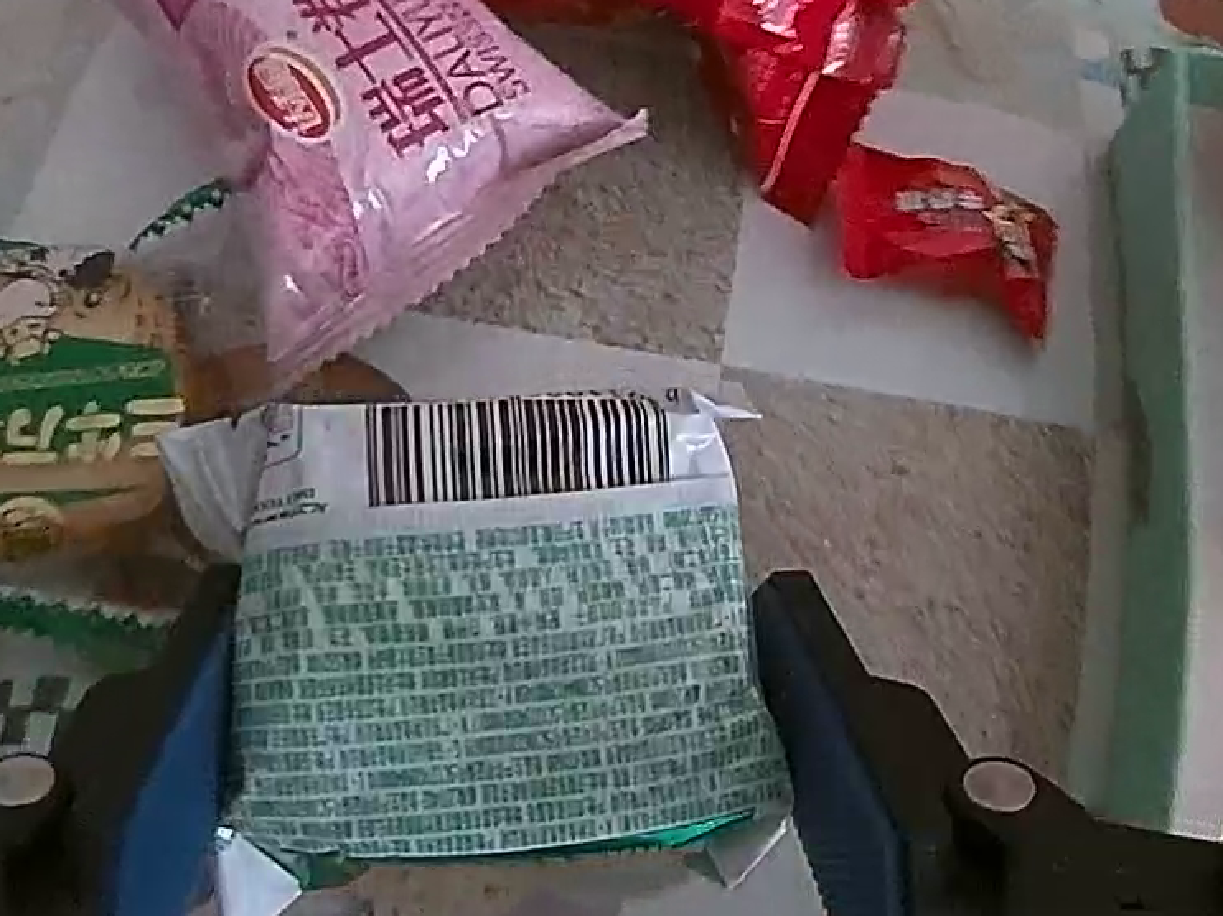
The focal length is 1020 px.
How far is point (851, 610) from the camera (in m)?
0.143
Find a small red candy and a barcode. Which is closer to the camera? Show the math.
Small red candy: pixel (940, 223), depth ≈ 15.2 cm
Barcode: pixel (437, 447), depth ≈ 10.7 cm
Depths: 10.7 < 15.2
Closer to the camera: barcode
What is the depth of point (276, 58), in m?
0.147
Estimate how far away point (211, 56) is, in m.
0.153
